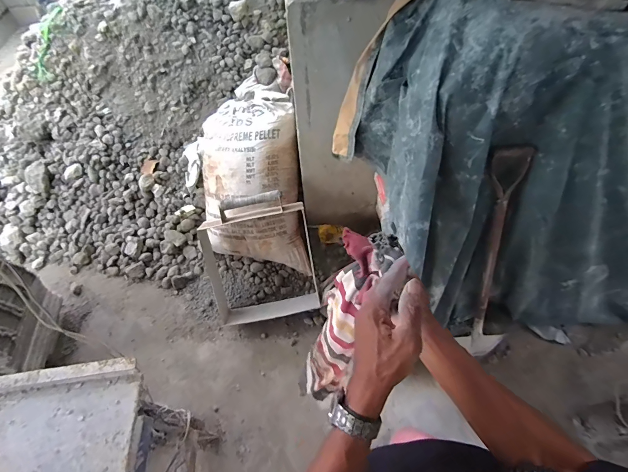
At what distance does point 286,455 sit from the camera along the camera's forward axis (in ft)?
4.18

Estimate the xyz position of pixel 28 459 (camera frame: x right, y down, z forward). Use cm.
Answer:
(-50.1, 39.3, 57.0)

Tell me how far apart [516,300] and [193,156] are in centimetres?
175.0

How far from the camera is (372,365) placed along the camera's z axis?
346mm

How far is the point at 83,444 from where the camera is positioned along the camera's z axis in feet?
1.91

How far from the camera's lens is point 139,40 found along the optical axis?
1.80 meters

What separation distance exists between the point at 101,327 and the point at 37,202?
921 millimetres

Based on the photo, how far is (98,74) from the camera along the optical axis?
188.6cm

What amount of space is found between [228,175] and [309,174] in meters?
0.38

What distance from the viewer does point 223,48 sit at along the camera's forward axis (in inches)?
71.13

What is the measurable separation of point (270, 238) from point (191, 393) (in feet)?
2.50

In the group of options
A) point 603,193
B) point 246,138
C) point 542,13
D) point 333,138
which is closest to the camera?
point 542,13

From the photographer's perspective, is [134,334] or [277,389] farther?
[134,334]

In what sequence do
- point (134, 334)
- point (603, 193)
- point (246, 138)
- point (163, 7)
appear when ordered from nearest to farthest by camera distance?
point (603, 193)
point (246, 138)
point (134, 334)
point (163, 7)

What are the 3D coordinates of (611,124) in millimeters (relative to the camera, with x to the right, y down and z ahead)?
(788, -295, 857)

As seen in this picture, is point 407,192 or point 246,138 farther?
point 246,138

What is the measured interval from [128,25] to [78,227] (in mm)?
1172

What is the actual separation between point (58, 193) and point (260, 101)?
4.556 feet

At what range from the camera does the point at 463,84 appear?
0.82m

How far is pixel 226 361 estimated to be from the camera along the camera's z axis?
4.933ft

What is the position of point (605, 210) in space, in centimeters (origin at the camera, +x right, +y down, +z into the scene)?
(94.3, -8.3, 105.1)

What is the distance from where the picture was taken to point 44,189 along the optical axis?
1927 mm

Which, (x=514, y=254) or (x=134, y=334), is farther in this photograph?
(x=134, y=334)
